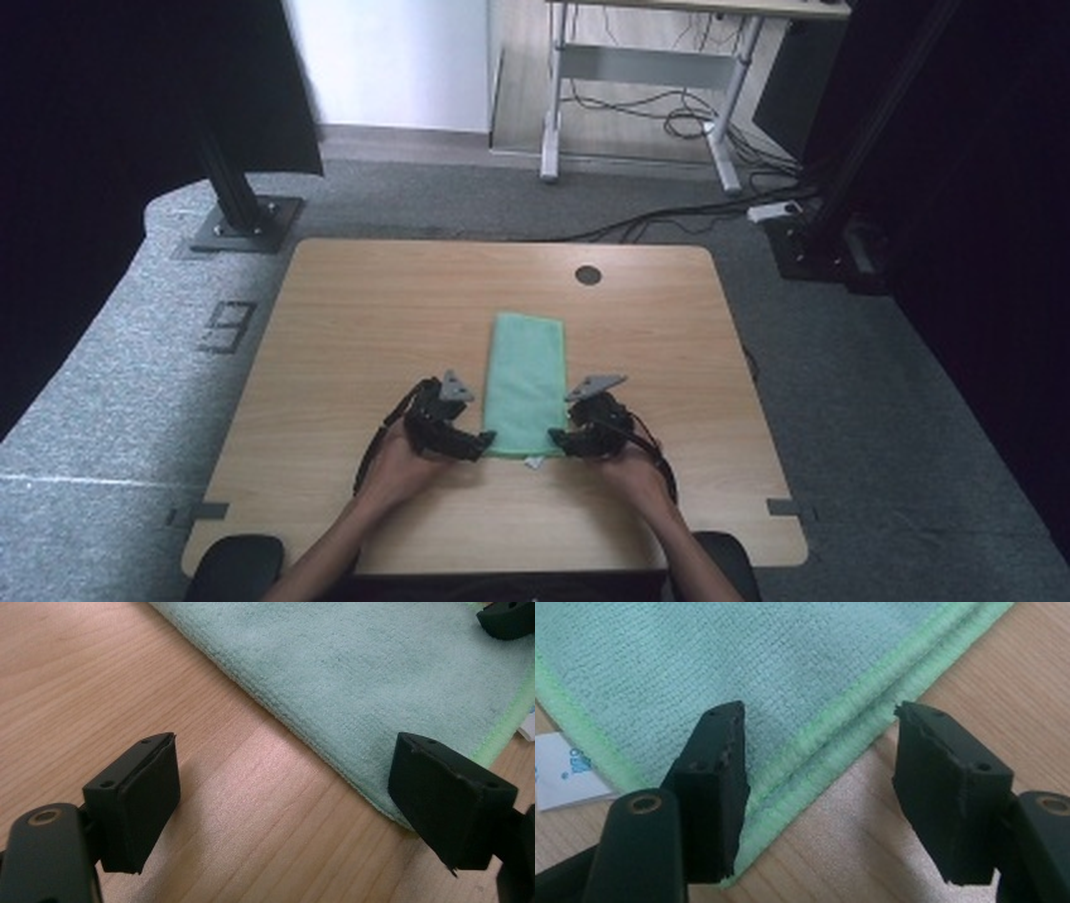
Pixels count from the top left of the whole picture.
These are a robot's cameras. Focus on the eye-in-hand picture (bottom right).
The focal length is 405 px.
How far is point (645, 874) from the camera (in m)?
0.052
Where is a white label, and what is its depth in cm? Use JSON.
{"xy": [561, 770], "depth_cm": 11.2}
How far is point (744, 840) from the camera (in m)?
0.105
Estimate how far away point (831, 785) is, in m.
0.111
